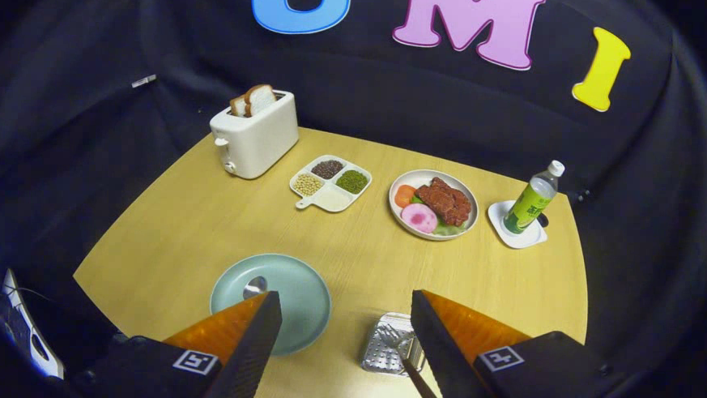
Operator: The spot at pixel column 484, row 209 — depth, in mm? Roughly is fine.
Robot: 578
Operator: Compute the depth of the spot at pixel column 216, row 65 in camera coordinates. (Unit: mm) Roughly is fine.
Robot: 669
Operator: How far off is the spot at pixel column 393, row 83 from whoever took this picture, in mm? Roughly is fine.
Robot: 616
